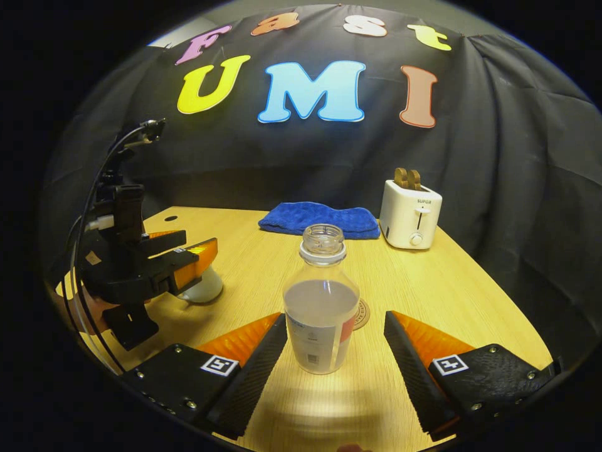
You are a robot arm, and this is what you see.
(1) Would you say the surface at [394, 272] is behind the surface at [279, 126], depth-wise, from the camera's view?
Solution: nope
(2) Give me the range from the camera to the surface at [442, 326]. Measure in millimetres. Roughly is fine. Don't use digits.
Solution: two hundred six millimetres
(3) What depth does the camera see the surface at [476, 336] at, in millimetres? Roughly is fine. Don't use digits.
Solution: one hundred sixty-five millimetres
(4) In this image, which is closer: the surface at [474, 308] or the surface at [295, 113]?
Solution: the surface at [474, 308]
(5) What's the distance from my viewpoint to the surface at [313, 165], in millimetres? Roughly is fine. Don't use digits.
Solution: five hundred ninety-one millimetres
